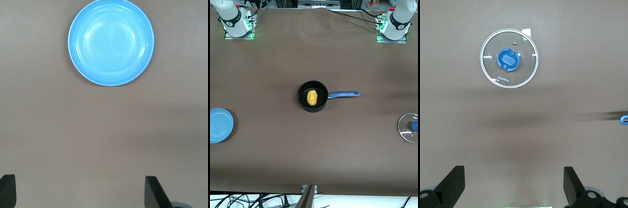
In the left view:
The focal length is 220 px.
left or right to line up w/ the plate at pixel (110, 41)? Tell me briefly.
Right.
Can you tell how far the plate at pixel (110, 41) is from the camera? No need to be exact. Tell me briefly.
526 millimeters or so.
Does the hand have to go higher or lower in its camera image to point at the plate at pixel (110, 41)? Tell me briefly.
In the picture, up.
